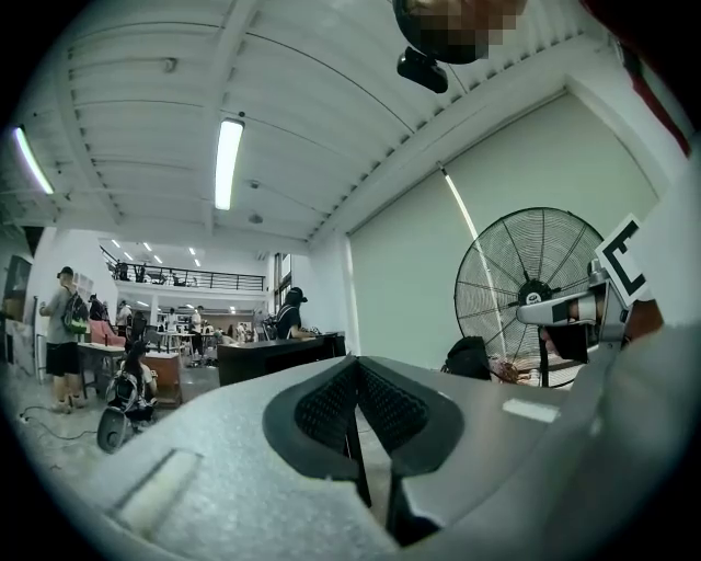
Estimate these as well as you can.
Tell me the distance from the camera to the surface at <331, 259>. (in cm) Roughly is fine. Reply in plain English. The camera is separated from the surface at <331, 259> by 279 cm.
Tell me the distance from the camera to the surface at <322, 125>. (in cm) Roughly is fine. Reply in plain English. The camera is separated from the surface at <322, 125> by 129 cm.
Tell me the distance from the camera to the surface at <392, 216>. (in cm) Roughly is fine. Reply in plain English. The camera is separated from the surface at <392, 216> by 208 cm.
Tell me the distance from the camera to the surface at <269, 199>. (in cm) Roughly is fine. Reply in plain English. The camera is separated from the surface at <269, 199> by 216 cm.
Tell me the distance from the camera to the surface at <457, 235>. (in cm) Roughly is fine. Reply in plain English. The camera is separated from the surface at <457, 235> by 142 cm.
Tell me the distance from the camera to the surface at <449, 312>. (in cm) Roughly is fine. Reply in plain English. The camera is separated from the surface at <449, 312> by 143 cm.
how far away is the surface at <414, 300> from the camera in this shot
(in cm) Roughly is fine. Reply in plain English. The image puts the surface at <414, 300> at a depth of 174 cm.
